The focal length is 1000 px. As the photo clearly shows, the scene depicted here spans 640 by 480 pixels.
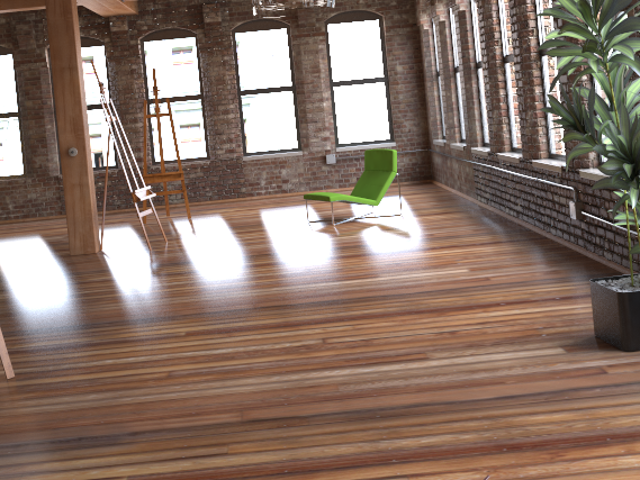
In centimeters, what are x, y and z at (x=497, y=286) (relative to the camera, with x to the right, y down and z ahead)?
(126, 32, 722)

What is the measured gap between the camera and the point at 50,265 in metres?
10.4

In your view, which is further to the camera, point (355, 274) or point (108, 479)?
point (355, 274)

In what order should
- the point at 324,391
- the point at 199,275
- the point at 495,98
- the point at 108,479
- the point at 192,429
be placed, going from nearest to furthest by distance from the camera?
the point at 108,479
the point at 192,429
the point at 324,391
the point at 199,275
the point at 495,98

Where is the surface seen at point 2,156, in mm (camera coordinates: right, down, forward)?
(-5069, -1319, 15729)

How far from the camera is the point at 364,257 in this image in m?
9.01

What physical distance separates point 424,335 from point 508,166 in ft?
16.1

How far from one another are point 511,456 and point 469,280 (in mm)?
3625

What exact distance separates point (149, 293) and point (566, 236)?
3570 millimetres

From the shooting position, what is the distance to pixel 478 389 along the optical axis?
4.83 m

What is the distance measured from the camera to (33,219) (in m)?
15.7

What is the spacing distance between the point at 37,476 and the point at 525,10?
22.2 feet

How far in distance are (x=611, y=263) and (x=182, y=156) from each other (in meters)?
9.53

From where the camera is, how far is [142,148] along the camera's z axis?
51.4 feet

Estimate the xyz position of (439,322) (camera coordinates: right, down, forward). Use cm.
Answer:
(73, 50, 627)

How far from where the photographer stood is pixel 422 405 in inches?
184

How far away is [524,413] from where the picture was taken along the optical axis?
14.6ft

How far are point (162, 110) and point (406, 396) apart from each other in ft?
38.2

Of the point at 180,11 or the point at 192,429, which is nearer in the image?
the point at 192,429

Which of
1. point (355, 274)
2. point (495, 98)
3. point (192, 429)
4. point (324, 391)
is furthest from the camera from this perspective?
point (495, 98)

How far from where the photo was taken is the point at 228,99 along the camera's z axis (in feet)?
51.3

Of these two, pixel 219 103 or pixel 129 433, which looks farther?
pixel 219 103

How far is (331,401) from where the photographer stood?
4.84 meters
